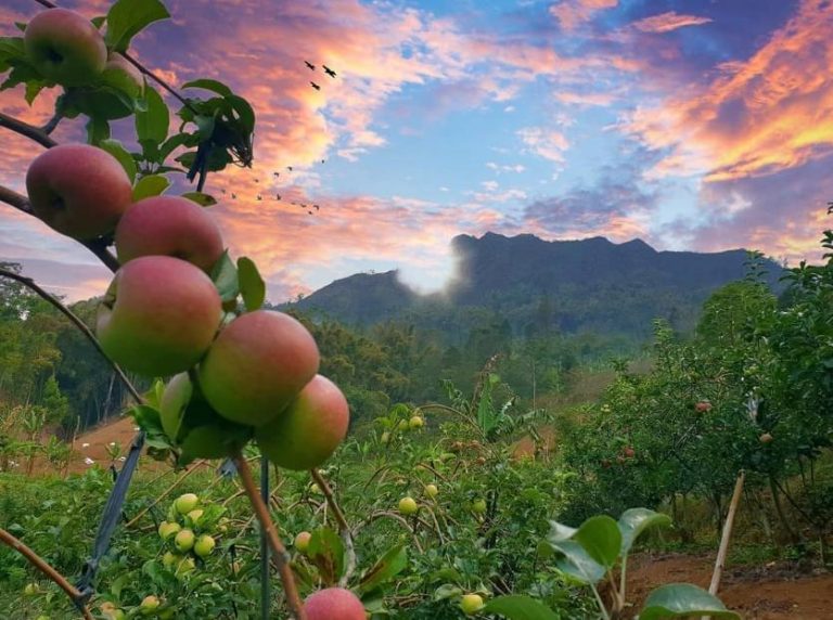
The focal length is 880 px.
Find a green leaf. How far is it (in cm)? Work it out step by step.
Location: (683, 603)
Edges: (645, 602), (740, 616)
Size in pixels = √((740 - 645)² + (616 - 602)²) = 96 px
Actual size ≈ 7.5 cm
Distance = focal length · actual size / size in pixels = 880 · 7.5 / 96 = 68.8 cm
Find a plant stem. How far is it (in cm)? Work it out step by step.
Location: (270, 535)
Edges: (238, 453), (303, 618)
Size in pixels = √((303 - 238)² + (618 - 453)²) = 177 px
Actual size ≈ 10.0 cm
Distance = focal length · actual size / size in pixels = 880 · 10.0 / 177 = 49.7 cm
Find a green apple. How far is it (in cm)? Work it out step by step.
Location: (158, 315)
Edges: (105, 352), (210, 280)
Size in pixels = √((210 - 105)² + (352 - 280)²) = 127 px
Actual size ≈ 7.6 cm
Distance = focal length · actual size / size in pixels = 880 · 7.6 / 127 = 52.7 cm
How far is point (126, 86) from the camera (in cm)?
79.8
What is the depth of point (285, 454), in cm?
57.9
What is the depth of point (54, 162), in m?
0.577
